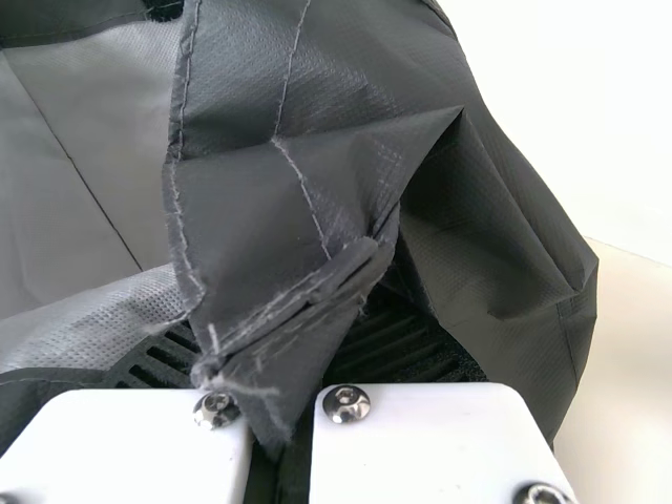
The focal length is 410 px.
Can you tell how far the point at (565, 154) is from the camera?
Answer: About 35.4 cm
Let me know the depth of the point at (566, 427).
Answer: About 31.7 cm
Estimate how far from the lens the point at (627, 391) is.
Answer: About 31.6 cm
